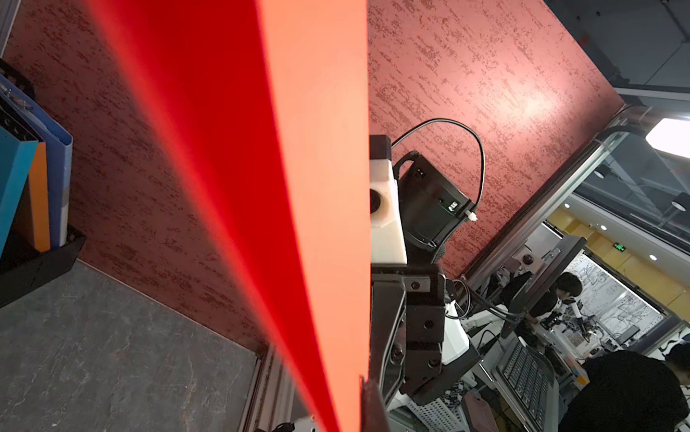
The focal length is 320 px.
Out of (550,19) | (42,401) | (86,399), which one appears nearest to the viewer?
(42,401)

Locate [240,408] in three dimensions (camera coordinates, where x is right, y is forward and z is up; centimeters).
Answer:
(-21.5, 68.5, -37.4)

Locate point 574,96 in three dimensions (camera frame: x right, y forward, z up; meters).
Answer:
(0.462, 0.628, 0.226)

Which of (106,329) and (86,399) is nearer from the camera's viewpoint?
(86,399)

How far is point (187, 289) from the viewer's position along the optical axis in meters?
0.793

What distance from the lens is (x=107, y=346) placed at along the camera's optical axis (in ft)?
2.022

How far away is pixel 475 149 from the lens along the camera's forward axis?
2.210 ft

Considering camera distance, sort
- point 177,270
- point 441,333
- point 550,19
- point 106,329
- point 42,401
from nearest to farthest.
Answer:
1. point 441,333
2. point 42,401
3. point 550,19
4. point 106,329
5. point 177,270

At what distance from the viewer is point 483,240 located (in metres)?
0.758

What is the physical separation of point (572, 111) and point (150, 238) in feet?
3.072

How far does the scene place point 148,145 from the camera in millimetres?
667

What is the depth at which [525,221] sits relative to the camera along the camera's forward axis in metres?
0.712

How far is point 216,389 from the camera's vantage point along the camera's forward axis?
0.682 metres

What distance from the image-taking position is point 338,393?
6.3 cm

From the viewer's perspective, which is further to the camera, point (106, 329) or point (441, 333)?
point (106, 329)

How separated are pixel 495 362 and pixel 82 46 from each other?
39.15 inches

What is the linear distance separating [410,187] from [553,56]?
1.771ft

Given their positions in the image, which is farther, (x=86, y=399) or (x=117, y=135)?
(x=117, y=135)

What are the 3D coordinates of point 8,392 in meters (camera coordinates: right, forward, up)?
(-0.482, 0.489, -0.237)

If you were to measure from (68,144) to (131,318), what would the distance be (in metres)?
0.360

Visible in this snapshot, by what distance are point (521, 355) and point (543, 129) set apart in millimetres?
524

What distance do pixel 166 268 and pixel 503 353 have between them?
81.6 cm

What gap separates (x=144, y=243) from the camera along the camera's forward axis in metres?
0.747
